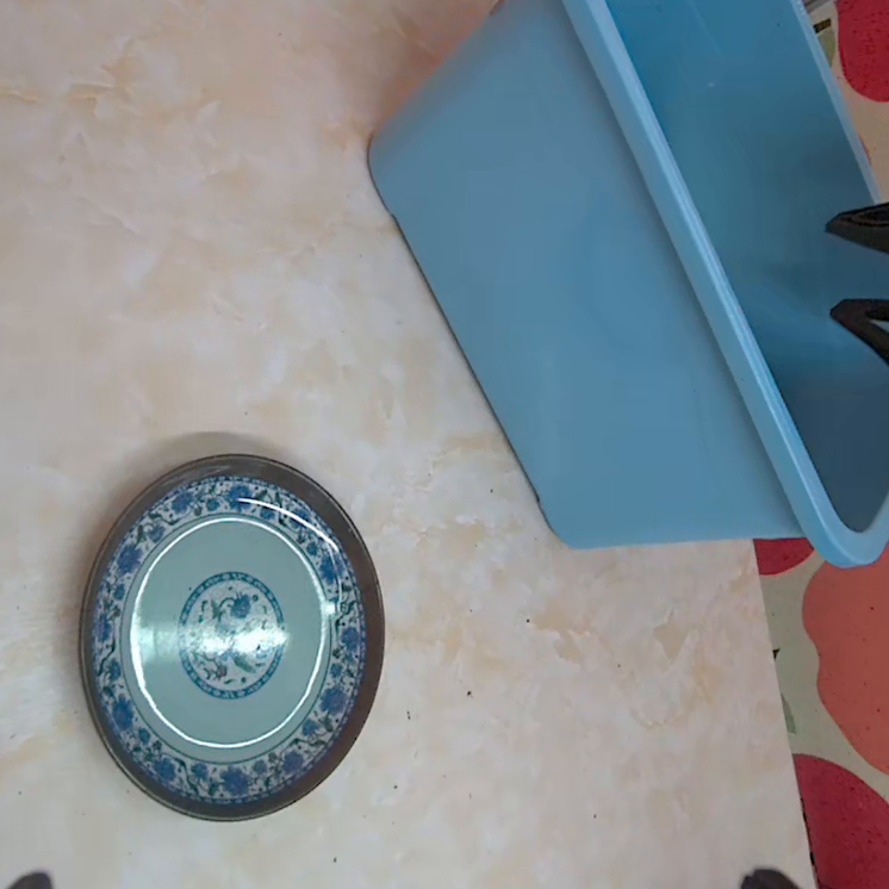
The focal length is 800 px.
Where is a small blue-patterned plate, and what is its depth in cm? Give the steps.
Location: (232, 588)
Endpoints: (82, 637), (383, 637)
Size in pixels = 383 - 82 = 301 px
Physical size ~ 14.6 cm
Depth = focal length * physical size / size in pixels = 800 * 14.6 / 301 = 38.8 cm
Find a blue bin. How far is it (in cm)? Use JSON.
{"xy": [622, 160], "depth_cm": 36.3}
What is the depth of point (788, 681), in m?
0.729
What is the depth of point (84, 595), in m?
0.322
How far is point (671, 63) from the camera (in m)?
0.529
